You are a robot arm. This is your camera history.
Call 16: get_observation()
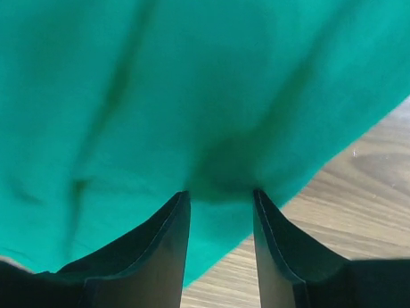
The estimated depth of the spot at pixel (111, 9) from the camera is 10.8cm.
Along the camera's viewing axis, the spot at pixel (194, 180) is 15.0cm out.
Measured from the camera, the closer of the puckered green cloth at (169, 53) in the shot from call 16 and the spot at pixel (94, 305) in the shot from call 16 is the spot at pixel (94, 305) in the shot from call 16.
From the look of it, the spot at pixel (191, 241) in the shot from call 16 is 17.9cm from the camera.
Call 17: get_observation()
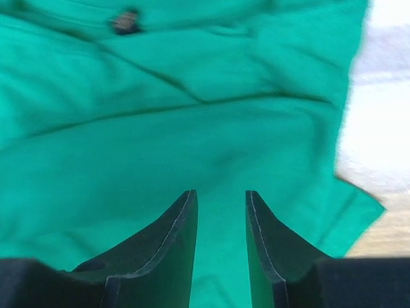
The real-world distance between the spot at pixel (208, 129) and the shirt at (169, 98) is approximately 3.0cm.
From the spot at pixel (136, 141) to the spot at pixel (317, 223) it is 10.7cm.
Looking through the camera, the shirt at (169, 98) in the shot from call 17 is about 19.4cm away.
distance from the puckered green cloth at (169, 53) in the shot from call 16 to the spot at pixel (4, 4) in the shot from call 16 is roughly 5.3cm
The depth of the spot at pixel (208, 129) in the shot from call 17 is 18.2cm.
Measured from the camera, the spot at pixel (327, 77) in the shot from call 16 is 10.8cm away.
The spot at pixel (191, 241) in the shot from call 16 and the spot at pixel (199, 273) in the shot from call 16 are 3.1cm apart.
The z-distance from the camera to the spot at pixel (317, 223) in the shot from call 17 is 18.8cm.
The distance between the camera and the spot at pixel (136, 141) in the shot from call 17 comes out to 18.5cm.
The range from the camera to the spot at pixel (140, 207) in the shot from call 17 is 19.9cm.
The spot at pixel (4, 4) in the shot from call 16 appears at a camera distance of 11.4cm.
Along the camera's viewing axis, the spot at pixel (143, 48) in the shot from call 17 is 18.7cm out.
